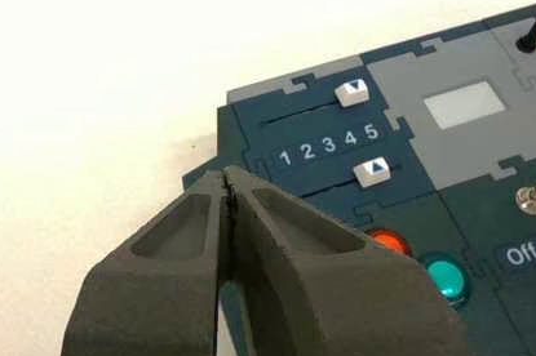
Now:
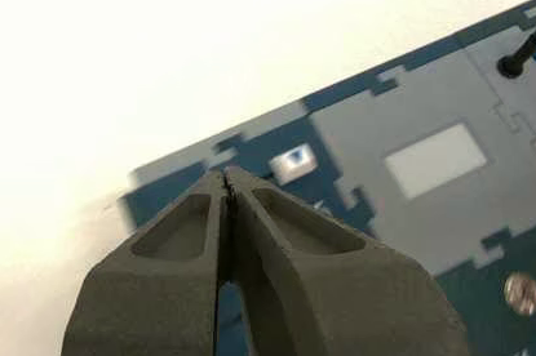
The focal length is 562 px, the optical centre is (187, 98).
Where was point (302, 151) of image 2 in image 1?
[360, 82]
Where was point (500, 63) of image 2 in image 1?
[518, 42]
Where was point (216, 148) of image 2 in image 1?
[292, 82]
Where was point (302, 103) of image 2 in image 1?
[360, 57]
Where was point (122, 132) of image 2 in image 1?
[208, 93]
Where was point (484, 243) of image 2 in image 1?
[501, 164]
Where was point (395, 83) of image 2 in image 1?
[434, 49]
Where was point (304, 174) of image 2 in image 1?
[360, 101]
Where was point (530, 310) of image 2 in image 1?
[535, 211]
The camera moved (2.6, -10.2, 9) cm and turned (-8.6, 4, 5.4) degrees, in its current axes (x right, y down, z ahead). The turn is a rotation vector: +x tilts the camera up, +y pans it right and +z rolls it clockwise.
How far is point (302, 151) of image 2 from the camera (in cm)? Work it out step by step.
In image 1: (360, 82)
Lens distortion: small
Without the rotation = (360, 82) rotated by (8.6, -4, -5.4) degrees = (314, -17)
Shift in y = -17 - 151 = -168 px
Pixels from centre = -17 - 98 = -115 px
Depth = (focal length × move down - pixels from centre × move ahead) / shift = (562 × (-10.2) - (-115) × 9) / (-168) = (-5732.4 - (-1035)) / (-168) = -4697.4 / (-168) = 28.0 cm
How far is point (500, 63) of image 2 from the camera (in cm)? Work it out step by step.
In image 1: (518, 42)
Lens distortion: small
Without the rotation = (518, 42) rotated by (8.6, -4, -5.4) degrees = (466, -71)
Shift in y = -71 - 63 = -134 px
Pixels from centre = -71 - 98 = -169 px
Depth = (focal length × move down - pixels from centre × move ahead) / shift = (562 × (-10.2) - (-169) × 9) / (-134) = (-5732.4 - (-1521)) / (-134) = -4211.4 / (-134) = 31.4 cm
